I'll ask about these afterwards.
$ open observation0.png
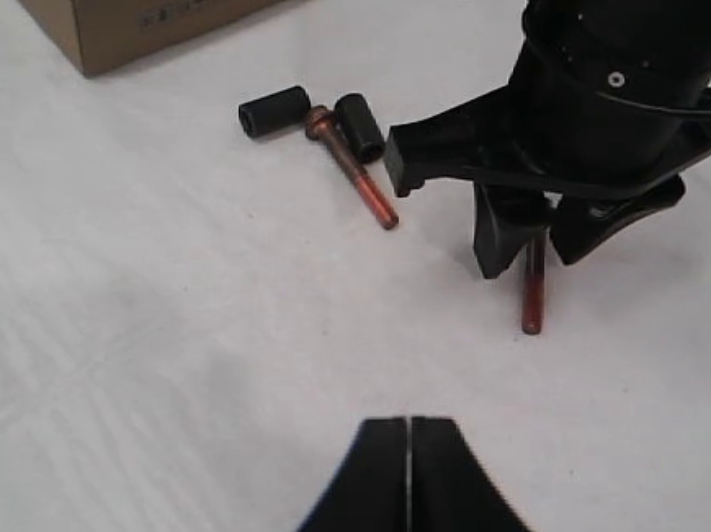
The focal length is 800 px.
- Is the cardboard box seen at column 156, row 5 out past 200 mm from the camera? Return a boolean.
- true
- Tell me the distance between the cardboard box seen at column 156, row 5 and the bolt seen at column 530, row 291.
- 228 mm
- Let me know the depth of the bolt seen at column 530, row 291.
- 386 mm
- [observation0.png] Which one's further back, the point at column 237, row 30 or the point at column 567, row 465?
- the point at column 237, row 30
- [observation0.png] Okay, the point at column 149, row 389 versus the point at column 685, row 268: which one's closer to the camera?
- the point at column 149, row 389
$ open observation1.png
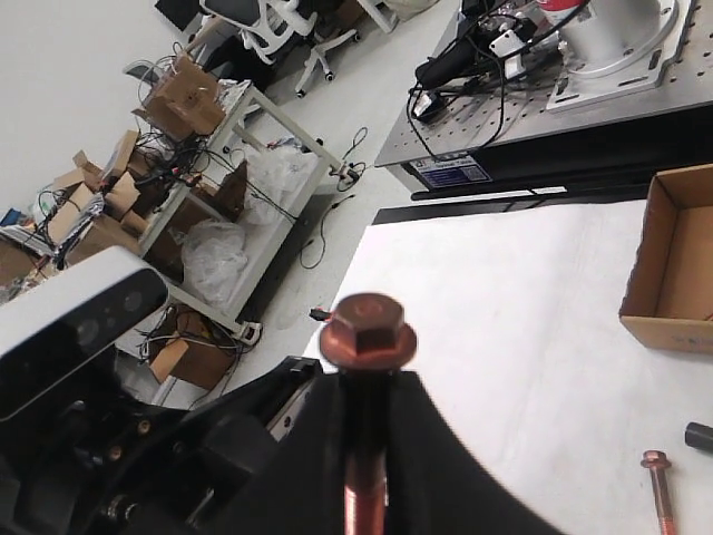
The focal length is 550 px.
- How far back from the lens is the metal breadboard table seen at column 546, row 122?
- 654 mm
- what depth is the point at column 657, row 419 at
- 423 mm
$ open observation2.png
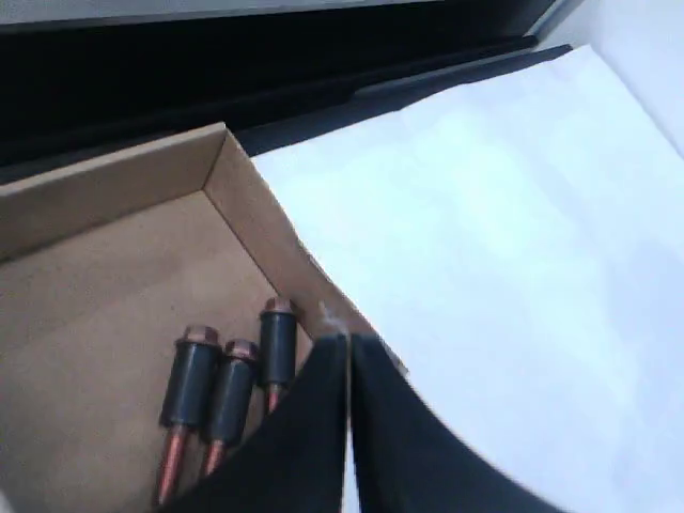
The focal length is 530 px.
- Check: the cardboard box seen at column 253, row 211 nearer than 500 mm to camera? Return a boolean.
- true
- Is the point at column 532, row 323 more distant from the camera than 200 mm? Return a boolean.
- true
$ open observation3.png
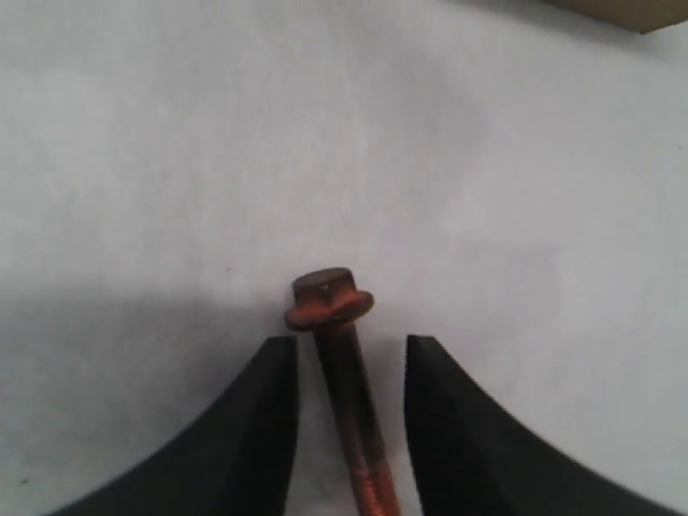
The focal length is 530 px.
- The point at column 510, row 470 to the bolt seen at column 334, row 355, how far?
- 50 mm
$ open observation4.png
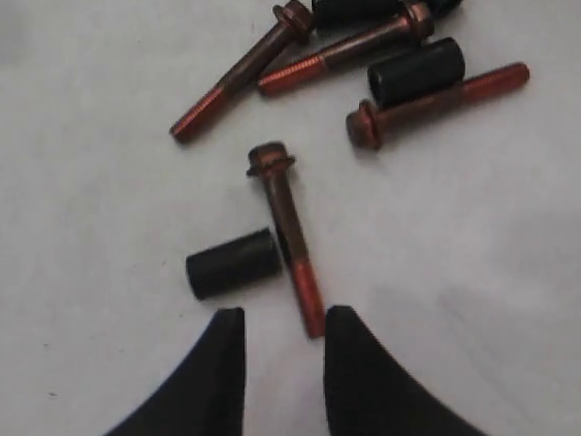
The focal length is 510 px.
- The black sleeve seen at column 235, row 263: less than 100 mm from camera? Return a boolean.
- false
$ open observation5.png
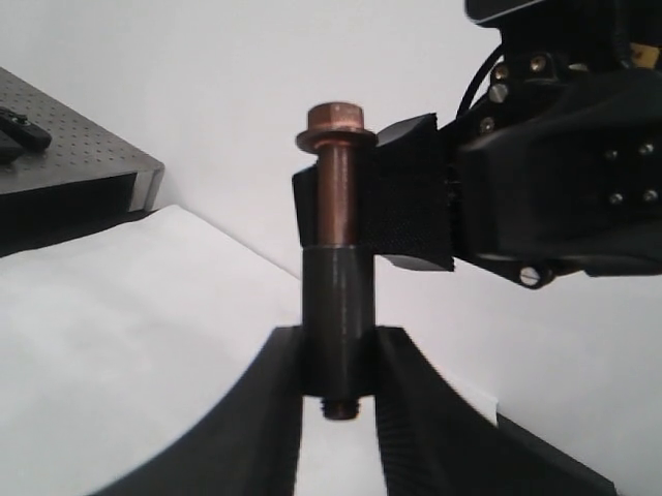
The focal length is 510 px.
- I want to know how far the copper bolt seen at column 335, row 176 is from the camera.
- 123 mm
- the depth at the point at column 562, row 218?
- 134 mm
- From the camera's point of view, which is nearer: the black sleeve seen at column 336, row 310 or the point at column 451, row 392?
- the point at column 451, row 392
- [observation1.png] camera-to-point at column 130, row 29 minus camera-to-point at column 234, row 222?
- 1530 mm
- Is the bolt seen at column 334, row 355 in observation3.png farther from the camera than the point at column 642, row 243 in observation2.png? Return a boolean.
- false
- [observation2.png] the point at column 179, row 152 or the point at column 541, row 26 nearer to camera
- the point at column 179, row 152
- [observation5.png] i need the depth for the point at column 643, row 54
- 147 mm
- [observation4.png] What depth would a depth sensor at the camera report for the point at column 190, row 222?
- 204 mm
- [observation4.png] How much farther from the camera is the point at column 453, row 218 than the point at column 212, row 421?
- 127 mm
